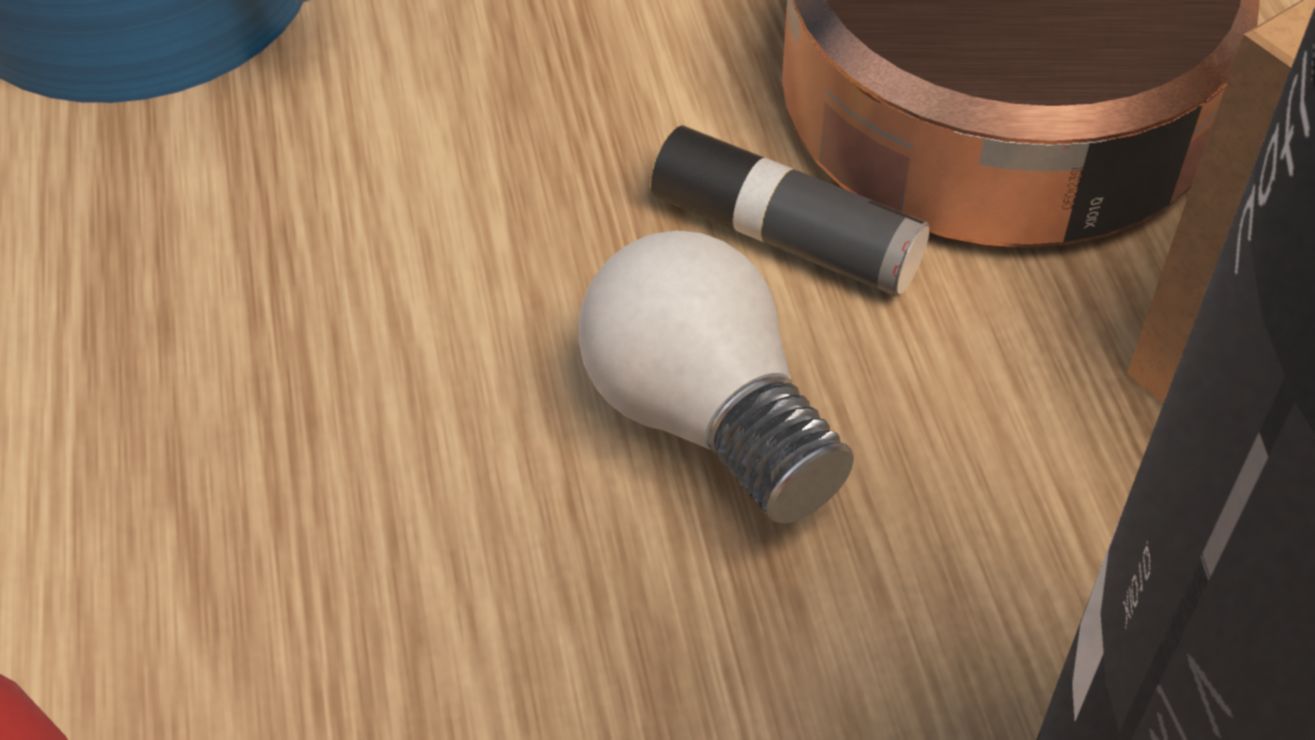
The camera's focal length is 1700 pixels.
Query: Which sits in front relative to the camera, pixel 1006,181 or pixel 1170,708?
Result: pixel 1170,708
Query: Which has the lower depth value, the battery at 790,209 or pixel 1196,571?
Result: pixel 1196,571
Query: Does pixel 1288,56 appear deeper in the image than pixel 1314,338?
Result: yes
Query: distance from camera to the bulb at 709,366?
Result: approximately 0.263 m
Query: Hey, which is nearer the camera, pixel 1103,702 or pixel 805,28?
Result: pixel 1103,702
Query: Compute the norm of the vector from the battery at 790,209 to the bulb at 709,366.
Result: approximately 0.050 m
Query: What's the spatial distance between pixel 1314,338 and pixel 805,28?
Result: approximately 0.199 m
